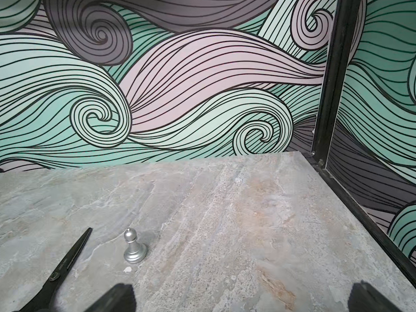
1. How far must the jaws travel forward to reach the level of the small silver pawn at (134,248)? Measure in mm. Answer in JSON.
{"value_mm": 135}
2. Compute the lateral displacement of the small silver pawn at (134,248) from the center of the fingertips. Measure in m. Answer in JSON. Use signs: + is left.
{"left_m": 0.124}
